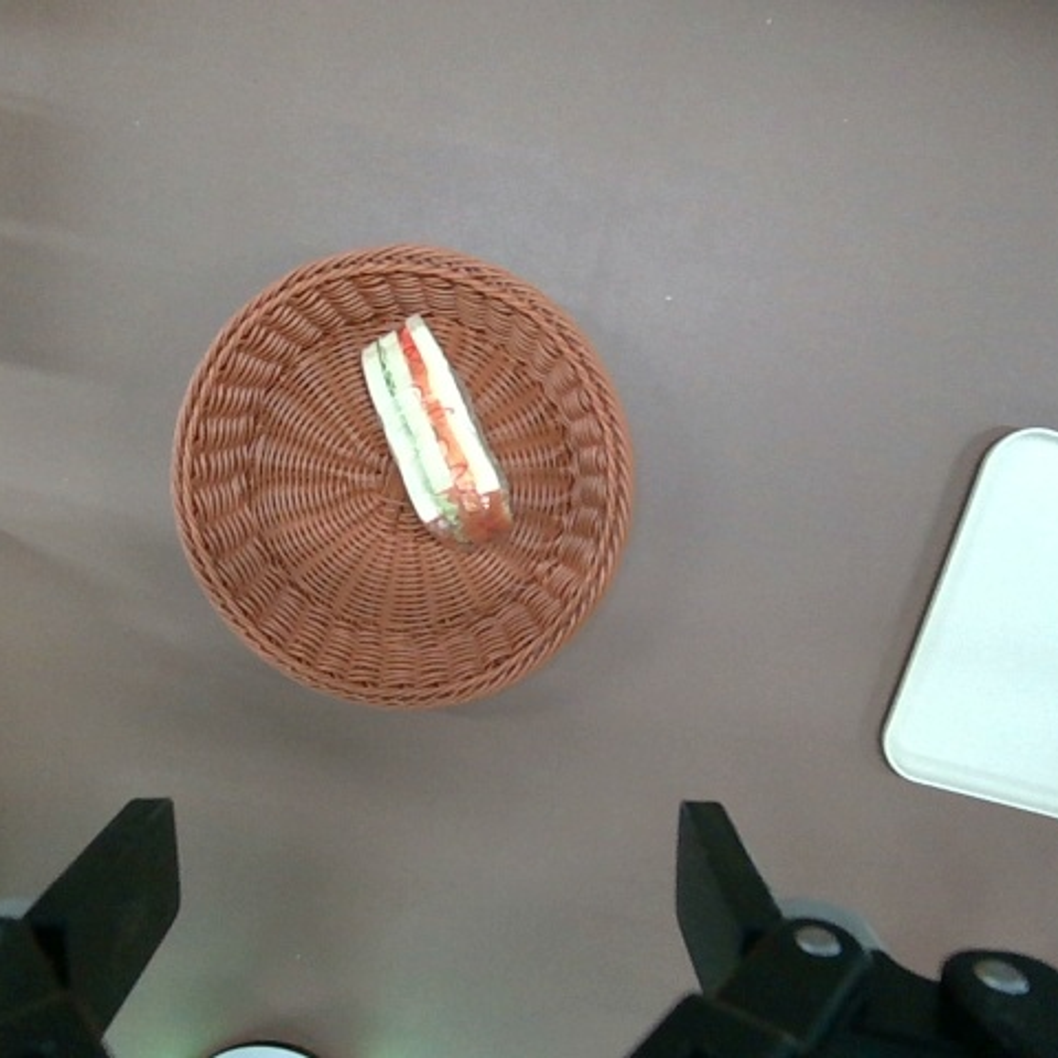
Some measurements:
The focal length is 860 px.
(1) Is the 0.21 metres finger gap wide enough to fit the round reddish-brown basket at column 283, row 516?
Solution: no
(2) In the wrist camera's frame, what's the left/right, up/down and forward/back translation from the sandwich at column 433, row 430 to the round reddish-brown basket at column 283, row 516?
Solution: 0.111 metres left, 0.046 metres down and 0.101 metres forward
